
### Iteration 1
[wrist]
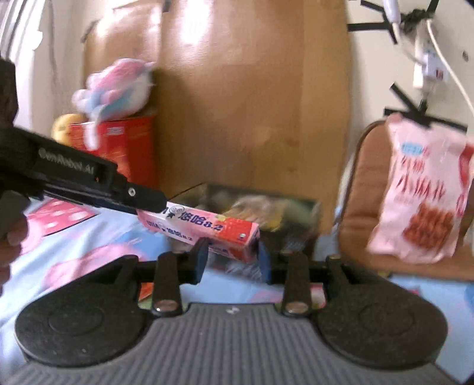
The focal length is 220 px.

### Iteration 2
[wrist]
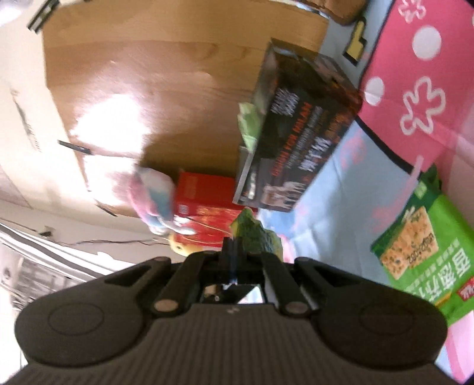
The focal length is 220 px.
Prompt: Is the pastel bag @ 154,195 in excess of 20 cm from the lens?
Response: Yes

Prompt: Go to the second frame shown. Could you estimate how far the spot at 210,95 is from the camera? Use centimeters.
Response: 38.5 cm

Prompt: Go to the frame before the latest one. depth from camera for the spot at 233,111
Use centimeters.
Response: 40.7 cm

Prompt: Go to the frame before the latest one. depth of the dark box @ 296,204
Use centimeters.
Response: 33.4 cm

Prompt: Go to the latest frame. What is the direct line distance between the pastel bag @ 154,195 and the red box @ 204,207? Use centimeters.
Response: 12.0 cm

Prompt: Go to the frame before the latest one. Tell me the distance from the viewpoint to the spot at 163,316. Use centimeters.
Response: 5.3 cm

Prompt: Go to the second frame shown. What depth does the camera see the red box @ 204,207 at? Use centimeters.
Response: 49.4 cm

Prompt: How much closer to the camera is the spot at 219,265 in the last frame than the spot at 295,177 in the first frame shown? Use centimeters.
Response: 32.7 cm

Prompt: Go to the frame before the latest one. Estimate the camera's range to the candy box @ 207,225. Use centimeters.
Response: 14.7 cm

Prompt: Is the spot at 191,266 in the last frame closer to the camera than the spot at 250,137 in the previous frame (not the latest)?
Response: Yes

